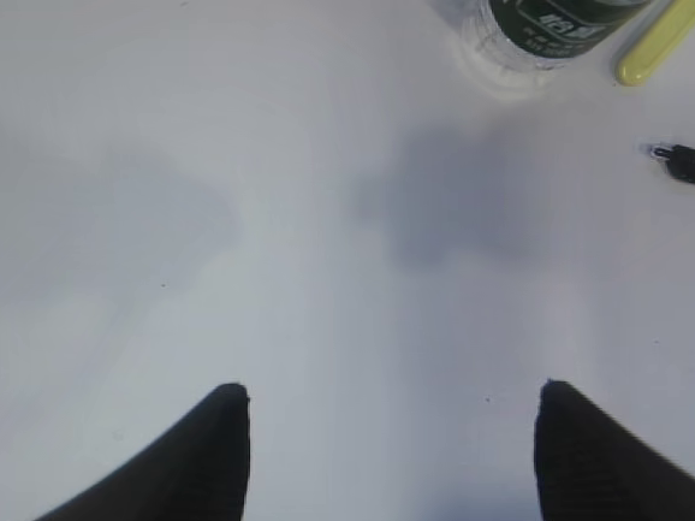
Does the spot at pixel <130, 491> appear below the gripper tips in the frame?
yes
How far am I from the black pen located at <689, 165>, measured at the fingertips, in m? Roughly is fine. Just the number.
0.24
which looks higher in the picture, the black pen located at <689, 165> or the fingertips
the black pen located at <689, 165>
